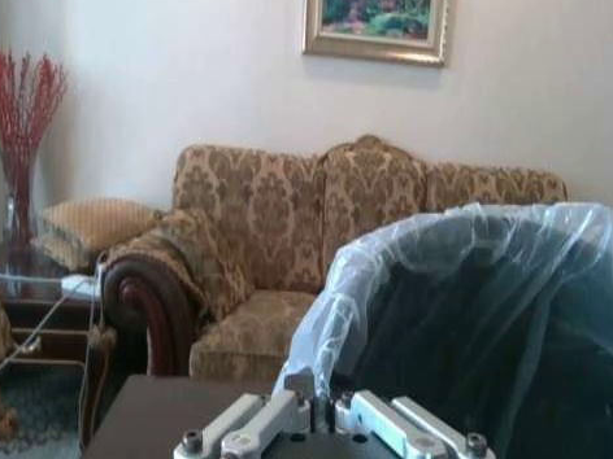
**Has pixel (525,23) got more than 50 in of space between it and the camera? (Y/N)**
Y.

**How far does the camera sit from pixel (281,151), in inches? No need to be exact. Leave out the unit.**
93

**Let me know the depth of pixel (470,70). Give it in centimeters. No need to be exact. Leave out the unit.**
243

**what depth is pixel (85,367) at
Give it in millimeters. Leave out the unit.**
1538

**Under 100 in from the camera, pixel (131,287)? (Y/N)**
Y.

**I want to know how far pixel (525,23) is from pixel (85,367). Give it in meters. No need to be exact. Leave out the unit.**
2.58

